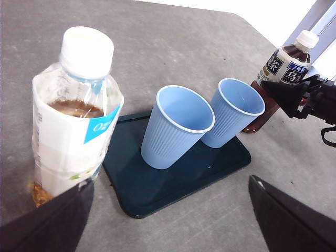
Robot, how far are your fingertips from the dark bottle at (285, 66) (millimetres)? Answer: 347 mm
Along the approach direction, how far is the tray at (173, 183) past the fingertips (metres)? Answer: 0.200 m
